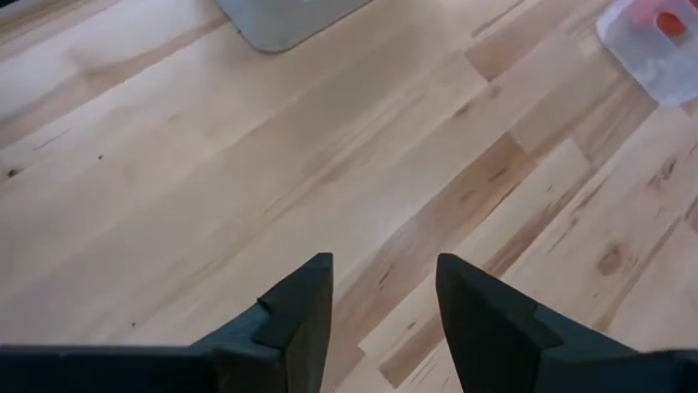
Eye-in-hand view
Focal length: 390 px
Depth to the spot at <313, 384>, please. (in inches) 3.0
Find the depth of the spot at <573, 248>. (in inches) 13.4
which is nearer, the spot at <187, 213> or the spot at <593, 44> spot at <187, 213>
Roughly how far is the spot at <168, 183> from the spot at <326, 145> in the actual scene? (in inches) 4.9
